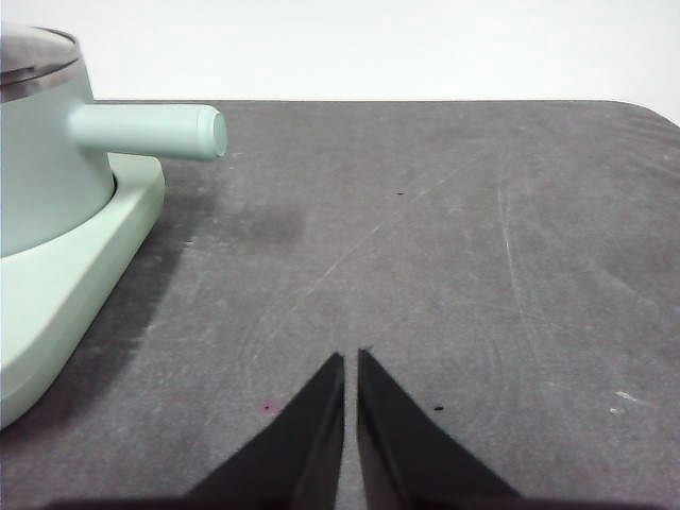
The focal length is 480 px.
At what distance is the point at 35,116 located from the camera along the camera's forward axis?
25.0cm

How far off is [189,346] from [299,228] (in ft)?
0.481

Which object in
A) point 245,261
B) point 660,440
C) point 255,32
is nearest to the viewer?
point 660,440

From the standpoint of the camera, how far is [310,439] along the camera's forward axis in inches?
3.17

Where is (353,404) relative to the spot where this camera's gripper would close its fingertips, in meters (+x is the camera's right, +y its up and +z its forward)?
(0.001, -0.051, 0.132)

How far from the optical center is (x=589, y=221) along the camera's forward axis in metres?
0.419

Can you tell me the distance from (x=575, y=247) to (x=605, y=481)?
207 millimetres

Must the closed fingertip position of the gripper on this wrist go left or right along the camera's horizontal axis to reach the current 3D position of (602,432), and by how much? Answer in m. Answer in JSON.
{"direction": "right", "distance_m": 0.127}

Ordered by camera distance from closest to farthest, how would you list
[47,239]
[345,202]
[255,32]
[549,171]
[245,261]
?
[47,239] < [245,261] < [345,202] < [549,171] < [255,32]

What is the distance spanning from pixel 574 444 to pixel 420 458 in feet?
0.660

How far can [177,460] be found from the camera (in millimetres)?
227

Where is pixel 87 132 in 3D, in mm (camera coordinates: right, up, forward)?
(-147, 68, 271)

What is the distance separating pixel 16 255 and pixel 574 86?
70.4 cm

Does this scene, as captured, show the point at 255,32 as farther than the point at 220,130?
Yes

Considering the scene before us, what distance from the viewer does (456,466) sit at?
0.238 feet

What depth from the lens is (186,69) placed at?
668 mm

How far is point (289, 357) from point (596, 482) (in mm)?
167

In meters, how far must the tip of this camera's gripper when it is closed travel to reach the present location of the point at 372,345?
0.170

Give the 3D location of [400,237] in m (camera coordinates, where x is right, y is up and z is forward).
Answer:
(0.042, 0.013, 0.393)

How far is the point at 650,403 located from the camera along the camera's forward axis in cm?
25.9

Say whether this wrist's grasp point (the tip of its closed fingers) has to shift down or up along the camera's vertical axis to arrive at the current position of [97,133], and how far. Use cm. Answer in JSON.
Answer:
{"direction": "up", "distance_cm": 9.7}

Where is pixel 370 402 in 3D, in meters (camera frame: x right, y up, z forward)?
(0.004, -0.029, 0.094)

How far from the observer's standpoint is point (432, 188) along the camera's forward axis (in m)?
0.467

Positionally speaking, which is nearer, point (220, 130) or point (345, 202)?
point (220, 130)

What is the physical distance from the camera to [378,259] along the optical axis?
1.197 ft

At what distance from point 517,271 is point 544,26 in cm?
45.3

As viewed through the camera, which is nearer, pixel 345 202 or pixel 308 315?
pixel 308 315
